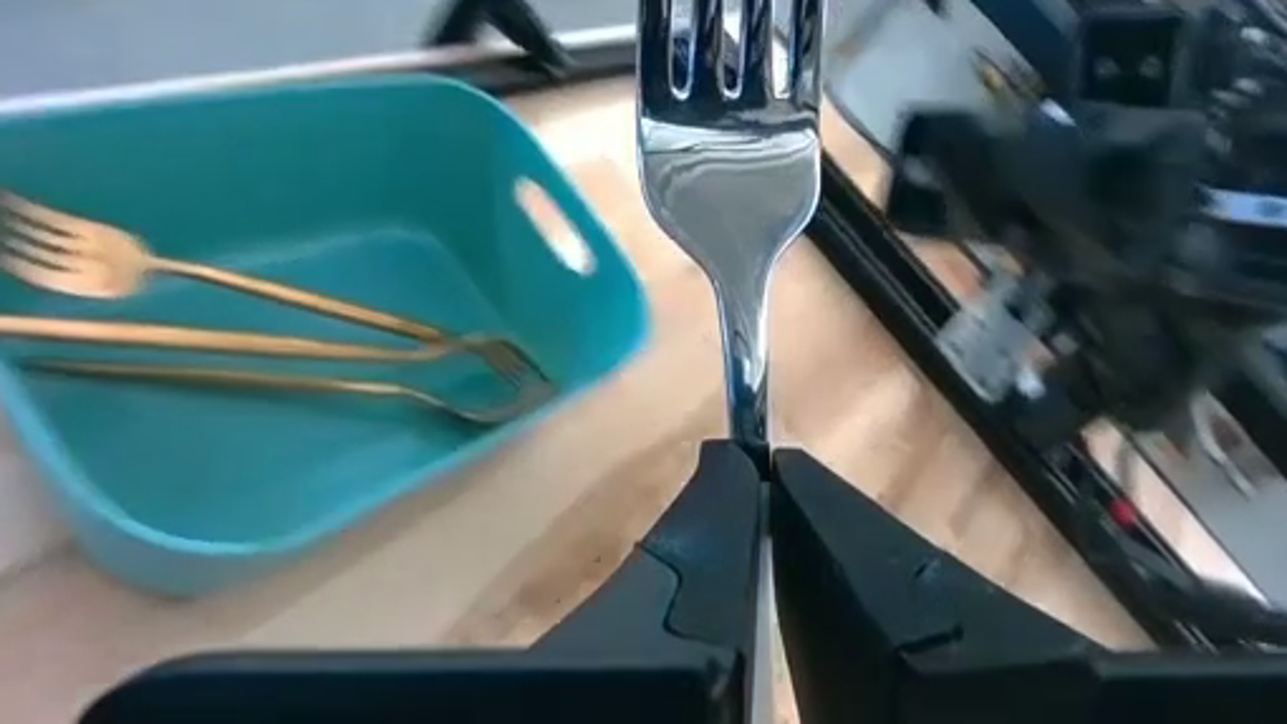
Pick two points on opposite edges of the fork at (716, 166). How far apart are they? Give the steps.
Real size ≈ 2.3 cm
Endpoints: (639, 163), (818, 171)
Apparent size = √((818 − 639)² + (171 − 163)²) = 179 px
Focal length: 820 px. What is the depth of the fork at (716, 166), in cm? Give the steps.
Depth = focal length × real size ÷ apparent size = 820 × 2.3 ÷ 179 = 10.5 cm
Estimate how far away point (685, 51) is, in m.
0.103
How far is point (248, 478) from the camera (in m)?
0.283
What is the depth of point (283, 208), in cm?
32.6
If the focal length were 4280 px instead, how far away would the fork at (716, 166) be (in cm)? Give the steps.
Depth = focal length × real size ÷ apparent size = 4280 × 2.3 ÷ 179 = 55.0 cm
